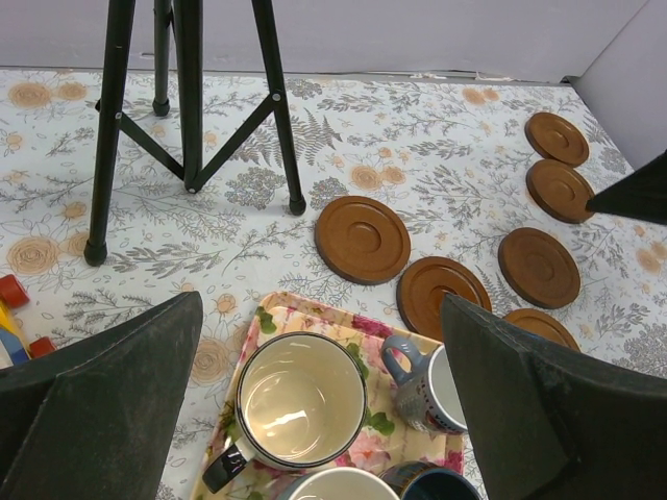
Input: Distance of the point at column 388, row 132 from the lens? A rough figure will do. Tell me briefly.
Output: Roughly 564 mm from the viewpoint.
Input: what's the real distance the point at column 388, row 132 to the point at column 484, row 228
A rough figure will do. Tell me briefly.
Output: About 183 mm, straight-line.
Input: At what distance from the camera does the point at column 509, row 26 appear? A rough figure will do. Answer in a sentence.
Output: The camera is 650 mm from the point at column 509, row 26.
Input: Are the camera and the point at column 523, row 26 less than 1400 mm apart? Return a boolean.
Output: True
